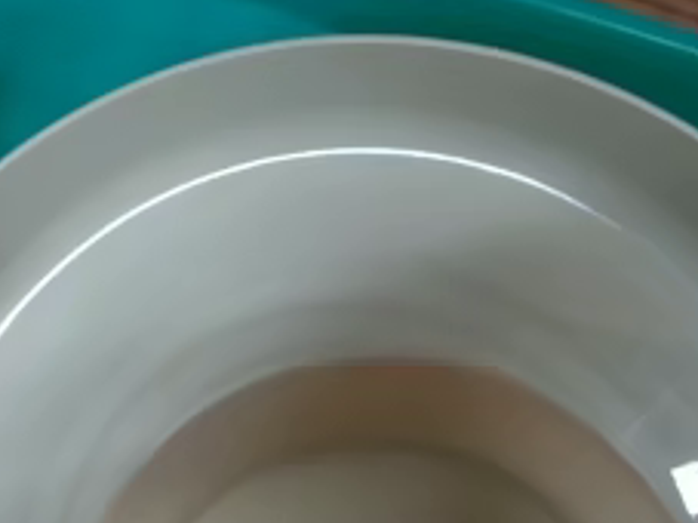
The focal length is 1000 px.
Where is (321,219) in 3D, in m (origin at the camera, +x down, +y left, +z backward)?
(-0.008, 0.005, -0.179)

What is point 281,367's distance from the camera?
0.175 m

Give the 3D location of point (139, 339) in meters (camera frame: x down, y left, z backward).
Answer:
(0.014, 0.038, -0.178)

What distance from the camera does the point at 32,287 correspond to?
176 mm

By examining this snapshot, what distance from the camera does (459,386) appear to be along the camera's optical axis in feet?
0.560

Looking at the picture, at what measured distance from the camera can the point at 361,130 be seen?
0.587 ft

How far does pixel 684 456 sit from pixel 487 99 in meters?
0.067

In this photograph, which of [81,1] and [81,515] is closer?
[81,515]

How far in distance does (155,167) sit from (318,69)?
0.034m

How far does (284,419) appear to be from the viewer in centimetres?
17.1

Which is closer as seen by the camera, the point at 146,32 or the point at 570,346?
the point at 570,346

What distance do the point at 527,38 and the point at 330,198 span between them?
4.5cm

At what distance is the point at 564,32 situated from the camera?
0.571 ft

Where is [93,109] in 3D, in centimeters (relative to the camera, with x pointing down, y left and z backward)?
(-2.6, 4.4, -16.9)

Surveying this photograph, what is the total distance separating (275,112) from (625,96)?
0.196ft

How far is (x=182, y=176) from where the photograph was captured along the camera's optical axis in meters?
0.179

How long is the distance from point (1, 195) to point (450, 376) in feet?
0.272

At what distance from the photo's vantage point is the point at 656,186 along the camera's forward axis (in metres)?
0.169

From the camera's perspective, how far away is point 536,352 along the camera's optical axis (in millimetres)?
172

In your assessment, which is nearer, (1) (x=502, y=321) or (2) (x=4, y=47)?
(1) (x=502, y=321)
